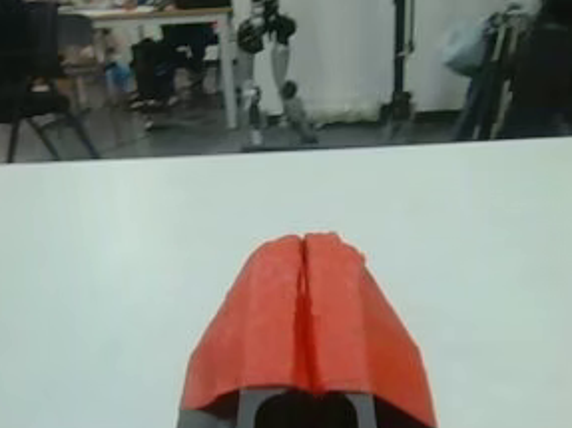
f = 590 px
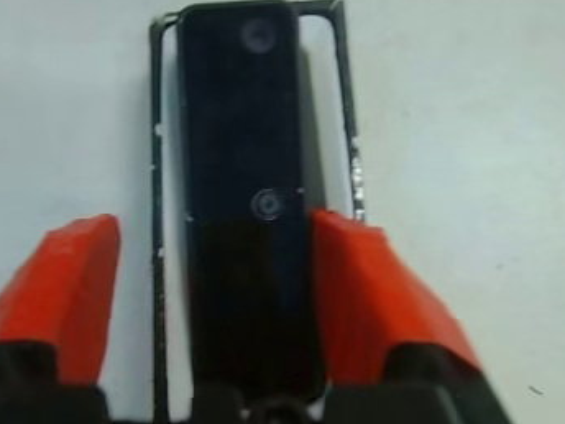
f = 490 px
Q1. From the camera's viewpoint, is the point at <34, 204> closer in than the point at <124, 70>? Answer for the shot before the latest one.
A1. yes

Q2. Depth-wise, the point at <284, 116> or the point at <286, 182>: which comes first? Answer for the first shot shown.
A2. the point at <286, 182>

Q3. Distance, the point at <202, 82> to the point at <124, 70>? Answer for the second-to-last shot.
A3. 0.51 m

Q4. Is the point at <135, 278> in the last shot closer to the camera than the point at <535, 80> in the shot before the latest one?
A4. yes

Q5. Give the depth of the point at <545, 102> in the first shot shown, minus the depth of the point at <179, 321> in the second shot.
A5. 1.97 m

